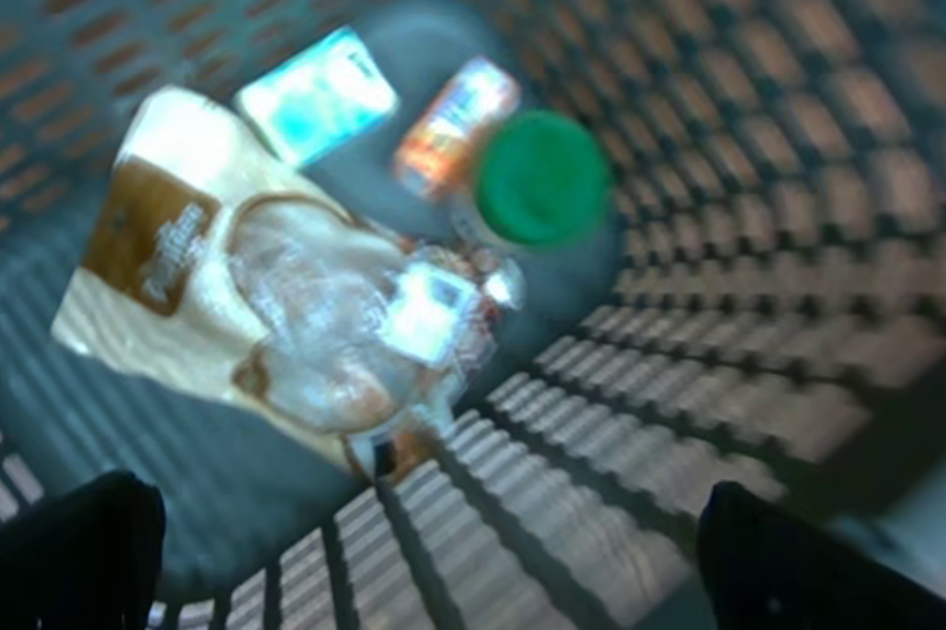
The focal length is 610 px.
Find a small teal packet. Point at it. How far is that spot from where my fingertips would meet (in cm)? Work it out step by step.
Where the fingertips would meet: at (419, 509), depth ≈ 9.5 cm
Small teal packet: at (315, 93), depth ≈ 34.2 cm
Forward = object depth − fingertip depth = 34.2 − 9.5 = 24.7 cm
Right of the fingertips ≈ -6.1 cm
Down from the fingertips ≈ -14.6 cm
Straight-line distance = √(forward² + right² + down²) = √(24.7² + (-6.1)² + (-14.6)²) = 29.3 cm
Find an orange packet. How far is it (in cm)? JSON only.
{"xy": [454, 126], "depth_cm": 33.0}
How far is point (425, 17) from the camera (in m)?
0.381
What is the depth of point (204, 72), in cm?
31.4
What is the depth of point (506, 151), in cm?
30.3
